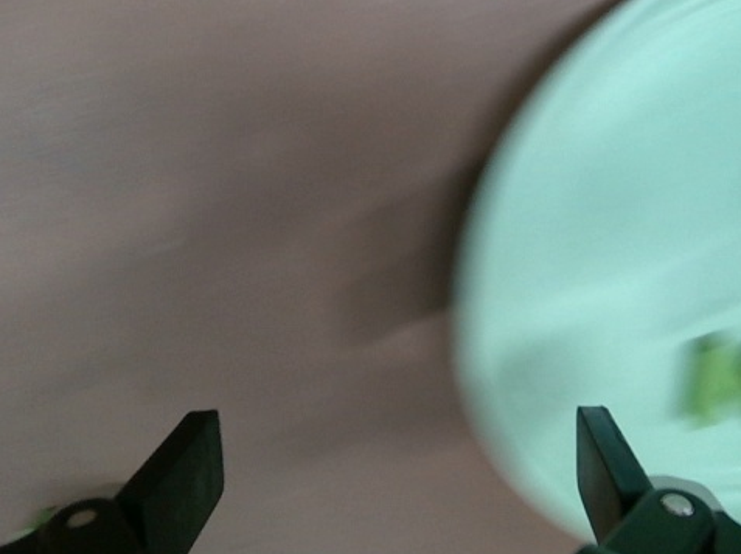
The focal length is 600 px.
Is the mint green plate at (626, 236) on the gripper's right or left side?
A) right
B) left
A)
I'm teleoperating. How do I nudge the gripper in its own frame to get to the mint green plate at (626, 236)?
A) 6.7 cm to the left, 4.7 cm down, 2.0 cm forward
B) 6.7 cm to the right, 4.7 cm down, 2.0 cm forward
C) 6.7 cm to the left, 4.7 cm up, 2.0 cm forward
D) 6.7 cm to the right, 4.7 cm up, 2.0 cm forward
D)
